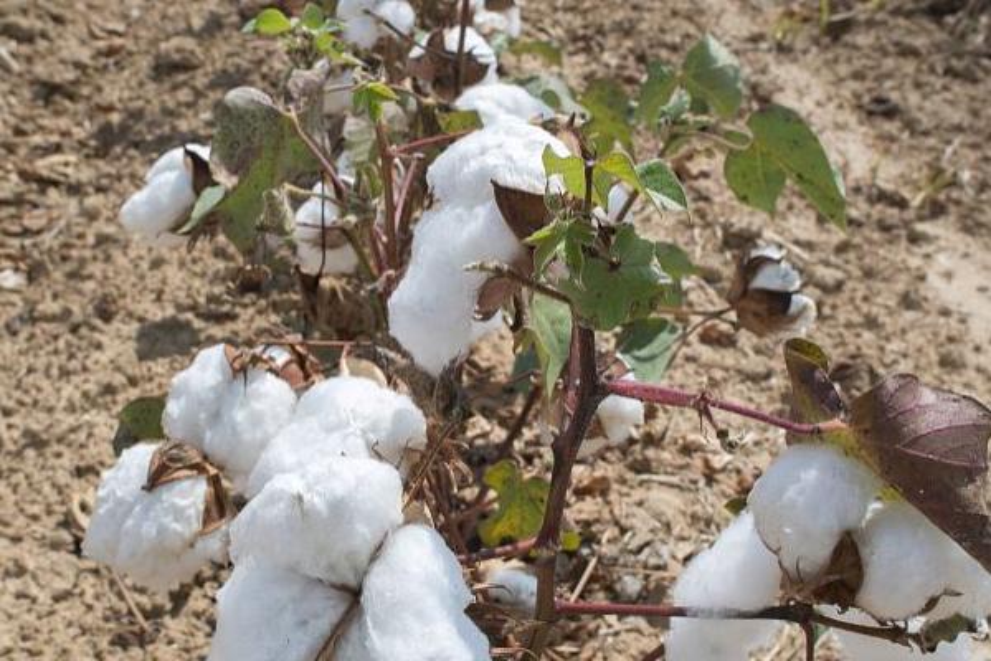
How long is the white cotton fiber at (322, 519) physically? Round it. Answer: 5 cm
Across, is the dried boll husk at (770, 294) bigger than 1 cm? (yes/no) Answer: Yes
